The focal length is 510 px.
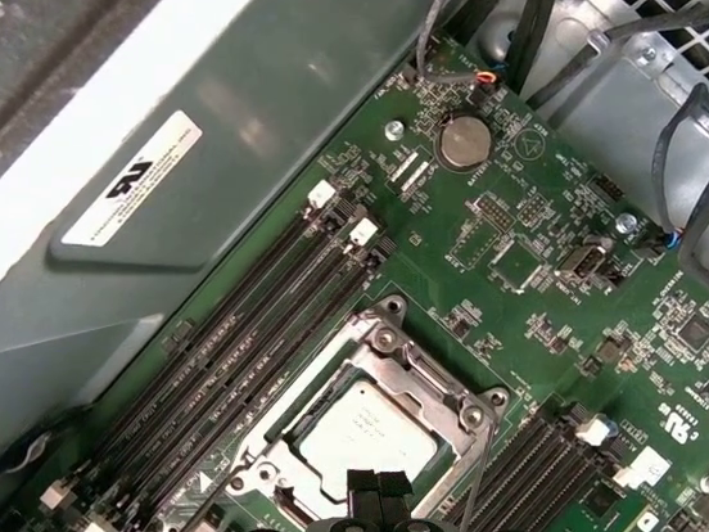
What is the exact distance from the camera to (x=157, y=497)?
0.645 feet

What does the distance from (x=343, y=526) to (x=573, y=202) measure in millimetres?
158

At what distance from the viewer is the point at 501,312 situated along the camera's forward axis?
205 mm

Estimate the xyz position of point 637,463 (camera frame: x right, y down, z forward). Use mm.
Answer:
(116, 81, 207)

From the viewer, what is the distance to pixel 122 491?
7.65 inches

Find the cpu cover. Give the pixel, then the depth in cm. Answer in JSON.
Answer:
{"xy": [439, 396], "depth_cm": 19.6}

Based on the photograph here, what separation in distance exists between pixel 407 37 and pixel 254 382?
0.145 m

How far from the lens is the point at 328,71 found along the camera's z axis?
0.468 ft

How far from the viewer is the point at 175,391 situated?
19.6 cm

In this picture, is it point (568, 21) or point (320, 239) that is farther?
point (568, 21)

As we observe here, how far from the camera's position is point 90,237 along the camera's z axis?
3.59 inches

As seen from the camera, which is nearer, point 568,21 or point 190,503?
point 190,503

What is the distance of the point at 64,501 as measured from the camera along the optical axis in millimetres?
184

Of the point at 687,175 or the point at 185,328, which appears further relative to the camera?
the point at 687,175

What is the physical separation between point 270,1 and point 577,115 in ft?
0.587

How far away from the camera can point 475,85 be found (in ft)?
0.673

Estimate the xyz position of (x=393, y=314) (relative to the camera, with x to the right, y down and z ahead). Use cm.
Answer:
(1.5, 1.9, 20.1)

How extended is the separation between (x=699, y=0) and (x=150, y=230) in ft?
0.689
